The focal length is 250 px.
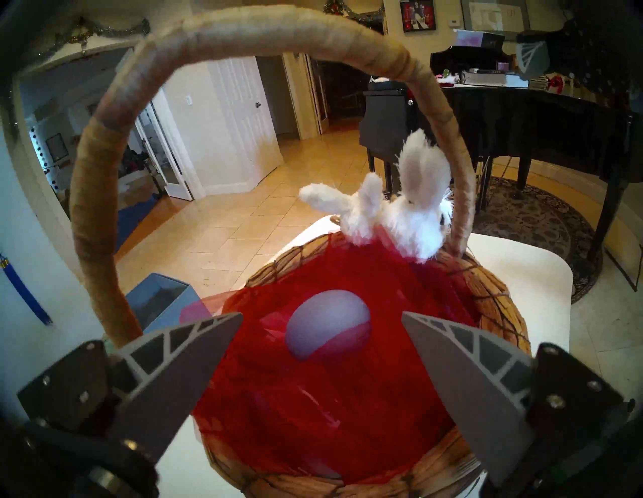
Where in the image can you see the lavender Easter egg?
[328,323]

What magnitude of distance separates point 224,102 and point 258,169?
88.4 cm

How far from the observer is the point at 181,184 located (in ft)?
10.24

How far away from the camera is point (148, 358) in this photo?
68mm

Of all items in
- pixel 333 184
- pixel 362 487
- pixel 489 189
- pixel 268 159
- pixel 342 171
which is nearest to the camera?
pixel 362 487

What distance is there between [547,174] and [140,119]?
4765 millimetres

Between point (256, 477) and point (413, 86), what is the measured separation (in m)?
0.20

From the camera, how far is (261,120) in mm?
3180

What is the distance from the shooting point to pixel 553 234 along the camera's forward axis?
4.684 feet

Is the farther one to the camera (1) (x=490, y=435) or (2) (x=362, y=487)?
(2) (x=362, y=487)

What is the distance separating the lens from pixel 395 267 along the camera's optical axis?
0.21 m

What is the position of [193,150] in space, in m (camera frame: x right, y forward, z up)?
(-1.563, 2.805, 1.217)

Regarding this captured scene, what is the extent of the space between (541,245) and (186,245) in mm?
2807

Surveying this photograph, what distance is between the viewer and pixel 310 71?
392.0cm

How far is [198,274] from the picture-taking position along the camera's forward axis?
181.3 centimetres

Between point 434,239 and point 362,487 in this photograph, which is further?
point 434,239

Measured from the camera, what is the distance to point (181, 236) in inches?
93.96

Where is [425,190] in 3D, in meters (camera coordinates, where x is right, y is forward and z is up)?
(0.069, 0.158, 0.039)
